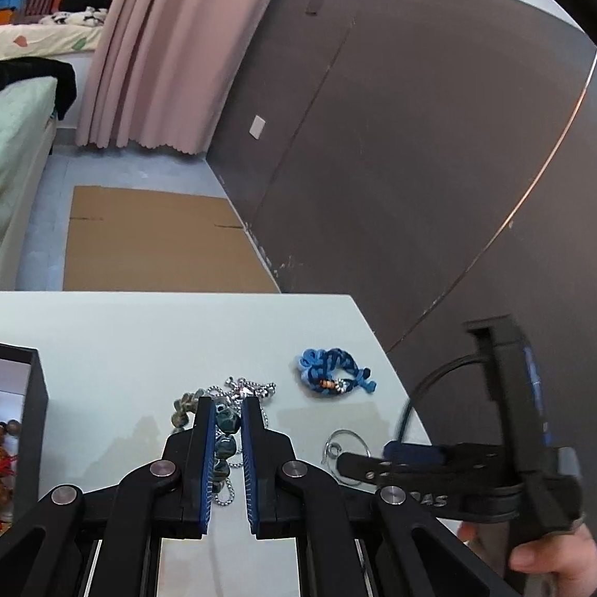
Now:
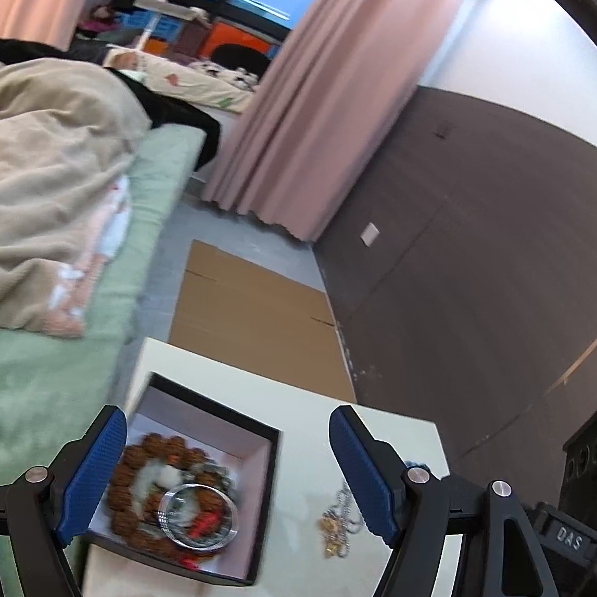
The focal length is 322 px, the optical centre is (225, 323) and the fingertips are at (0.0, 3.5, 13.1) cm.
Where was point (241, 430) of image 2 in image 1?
[2, 360]
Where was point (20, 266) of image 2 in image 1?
out of view
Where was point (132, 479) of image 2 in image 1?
out of view
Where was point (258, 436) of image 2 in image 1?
[21, 362]
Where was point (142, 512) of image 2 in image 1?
out of view
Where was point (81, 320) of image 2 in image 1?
out of view
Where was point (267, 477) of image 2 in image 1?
[26, 411]
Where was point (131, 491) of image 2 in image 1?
out of view
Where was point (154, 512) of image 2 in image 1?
out of view
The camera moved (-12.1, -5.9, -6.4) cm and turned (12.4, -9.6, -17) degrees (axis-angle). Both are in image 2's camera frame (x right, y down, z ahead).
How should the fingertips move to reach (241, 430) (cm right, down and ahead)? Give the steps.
Match in image 1: (2, 360)
Lens distortion: too large to triangulate
Estimated depth ≈ 23.1 cm
Right of the camera ≈ 1.2 cm
Down from the camera ≈ 8.0 cm
Offset = (right, down, depth) - fingertips = (1.2, 8.0, 23.1) - (0.0, 3.5, 13.1) = (1.2, 4.5, 10.0) cm
Between the fingers? no
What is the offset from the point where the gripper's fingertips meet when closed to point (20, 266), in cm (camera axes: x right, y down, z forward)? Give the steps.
Match in image 1: out of view, so can't triangulate
Estimated depth ≈ 24.1 cm
Right of the camera ≈ -18.3 cm
Down from the camera ≈ -5.1 cm
Offset = (right, down, depth) - fingertips = (-18.3, -5.1, 24.1) - (0.0, 3.5, 13.1) = (-18.3, -8.6, 11.0) cm
Between the fingers? no
